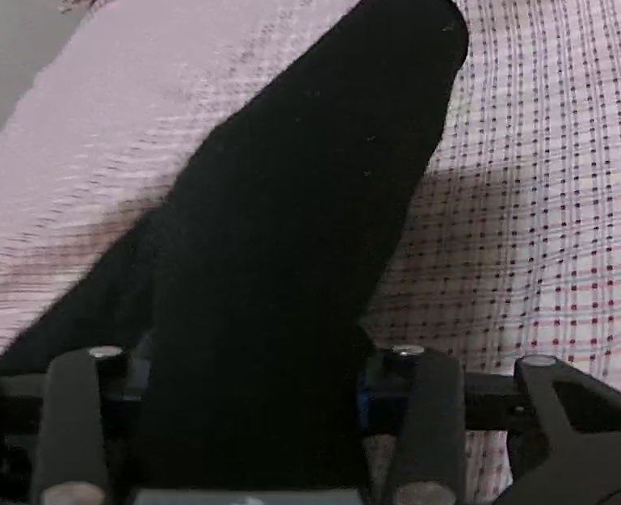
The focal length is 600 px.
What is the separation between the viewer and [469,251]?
234mm

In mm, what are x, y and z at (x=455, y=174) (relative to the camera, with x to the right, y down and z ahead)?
(66, -34, 262)

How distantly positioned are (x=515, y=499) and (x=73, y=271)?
37.9 centimetres

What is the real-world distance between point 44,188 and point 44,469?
19.37 inches

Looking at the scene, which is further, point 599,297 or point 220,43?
point 220,43

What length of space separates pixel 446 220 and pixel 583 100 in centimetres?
8.5

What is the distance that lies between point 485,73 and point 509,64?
0.044 feet

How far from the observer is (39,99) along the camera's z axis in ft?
2.327

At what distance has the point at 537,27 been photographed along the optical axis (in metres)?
0.282

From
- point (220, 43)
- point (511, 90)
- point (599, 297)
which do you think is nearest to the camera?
point (599, 297)

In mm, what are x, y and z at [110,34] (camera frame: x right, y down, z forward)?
(-258, -281, 706)

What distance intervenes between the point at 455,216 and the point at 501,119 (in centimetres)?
5.6

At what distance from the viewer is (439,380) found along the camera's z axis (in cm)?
9.2

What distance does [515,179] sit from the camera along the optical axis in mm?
241

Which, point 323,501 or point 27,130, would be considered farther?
point 27,130

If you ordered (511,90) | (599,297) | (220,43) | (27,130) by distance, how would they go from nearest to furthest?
(599,297)
(511,90)
(220,43)
(27,130)

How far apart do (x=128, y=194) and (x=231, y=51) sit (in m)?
0.155

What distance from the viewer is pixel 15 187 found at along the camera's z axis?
0.553 meters

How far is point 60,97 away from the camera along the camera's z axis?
66.1cm

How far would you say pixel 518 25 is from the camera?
11.33 inches

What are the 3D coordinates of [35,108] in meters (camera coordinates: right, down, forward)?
(-0.353, -0.181, 0.694)

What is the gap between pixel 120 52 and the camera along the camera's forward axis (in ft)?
2.057

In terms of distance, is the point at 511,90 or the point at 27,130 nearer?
the point at 511,90
